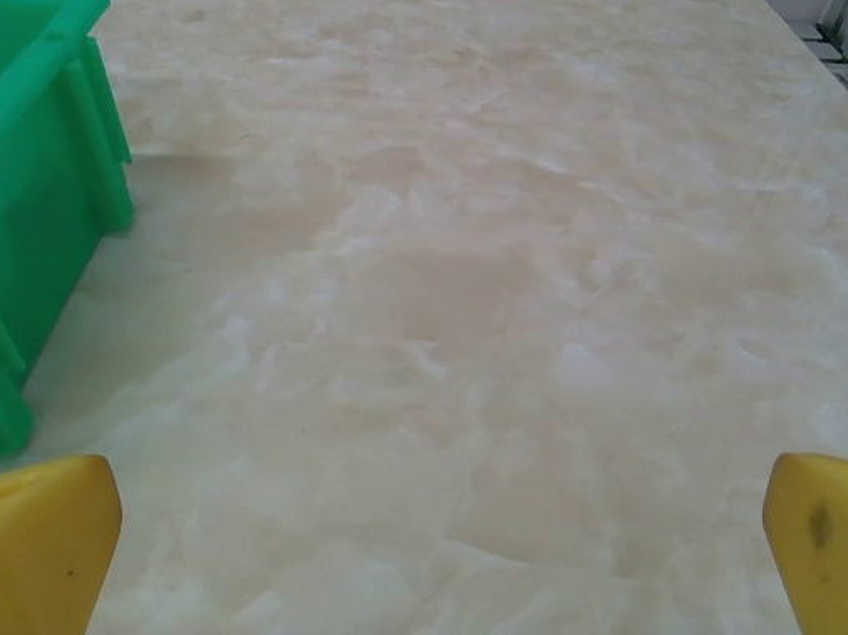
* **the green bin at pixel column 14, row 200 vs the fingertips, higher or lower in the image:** higher
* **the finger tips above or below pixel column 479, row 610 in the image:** above
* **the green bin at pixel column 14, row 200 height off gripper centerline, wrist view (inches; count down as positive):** -0.2
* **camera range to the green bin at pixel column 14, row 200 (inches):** 7.0
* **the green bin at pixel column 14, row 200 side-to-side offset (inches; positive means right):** -4.6
